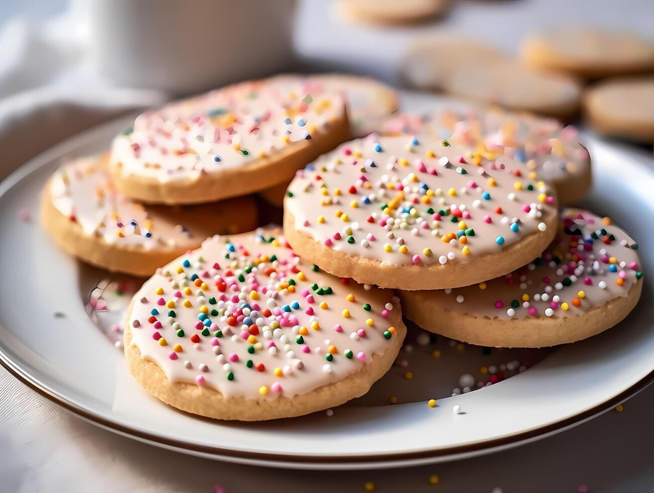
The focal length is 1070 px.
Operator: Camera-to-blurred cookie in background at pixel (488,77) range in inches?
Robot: 17.0
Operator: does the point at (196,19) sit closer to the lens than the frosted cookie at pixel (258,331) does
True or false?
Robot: false
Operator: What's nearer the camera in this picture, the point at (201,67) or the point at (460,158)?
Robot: point at (460,158)
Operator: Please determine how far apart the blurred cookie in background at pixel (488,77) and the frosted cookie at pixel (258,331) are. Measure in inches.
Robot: 8.3
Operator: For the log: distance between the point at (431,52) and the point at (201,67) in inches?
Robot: 4.3
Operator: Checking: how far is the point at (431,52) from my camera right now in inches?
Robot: 18.0
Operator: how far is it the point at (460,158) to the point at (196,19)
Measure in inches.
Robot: 5.4
